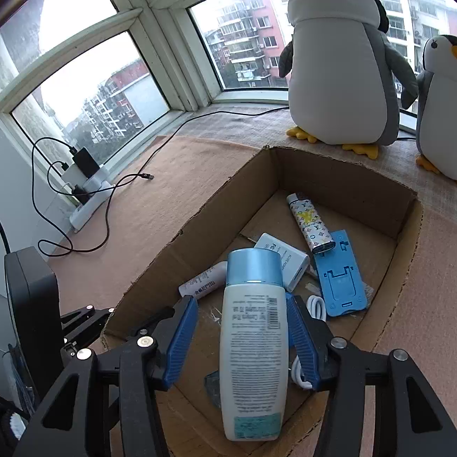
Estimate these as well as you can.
Q1. quick check: the white lotion bottle at (x=253, y=334) or the small pinkish tube at (x=205, y=281) closer to cam?
A1. white lotion bottle

Q2. Is the patterned stick at (x=311, y=225) small enough across to fit a 55mm opening?
A2. Yes.

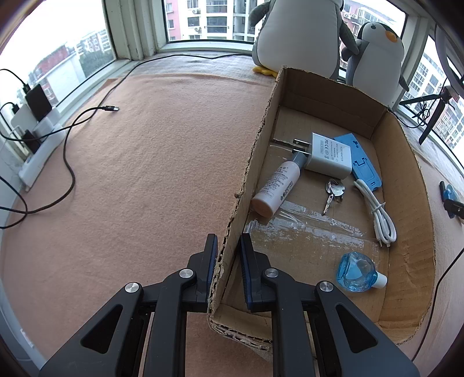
Q3. Is the white bottle at (x=276, y=185) small enough across to fit a 30mm opening?
A3. Yes.

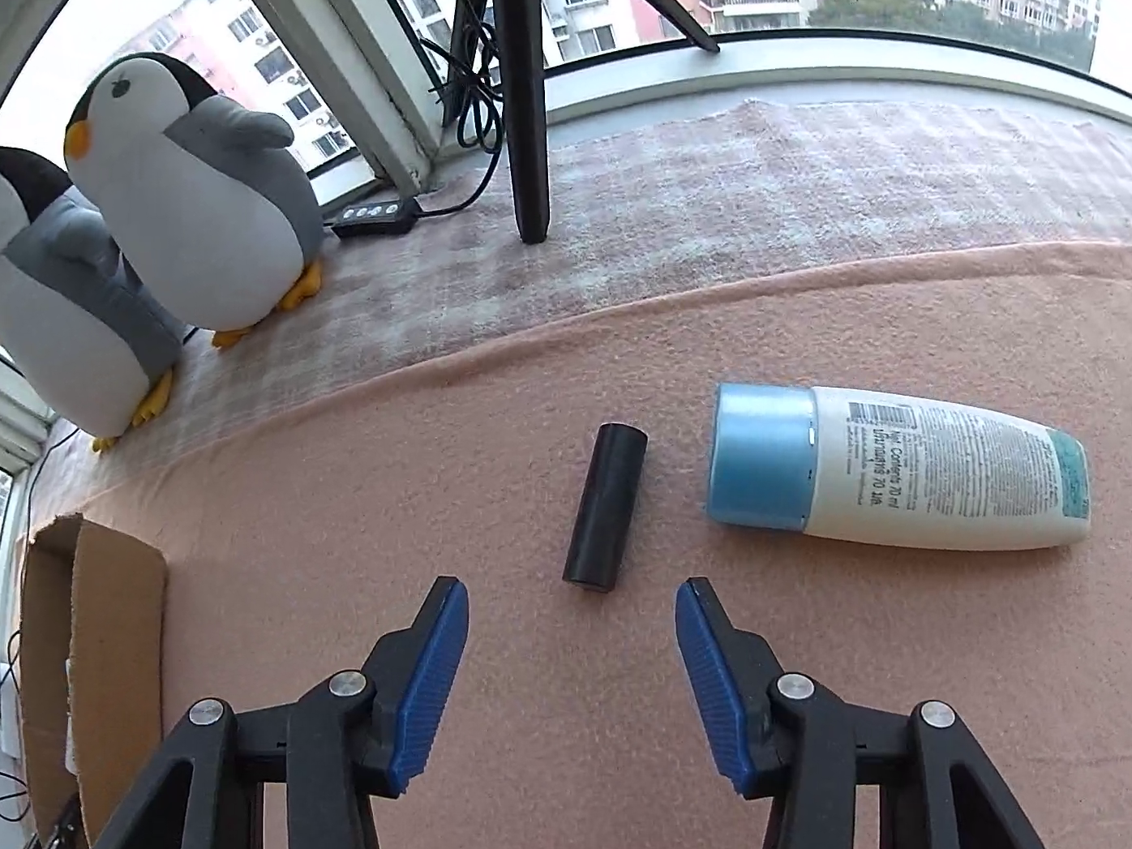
Q4. Is the black cylinder at (x=606, y=503) small enough across to fit a 41mm opening?
A4. Yes.

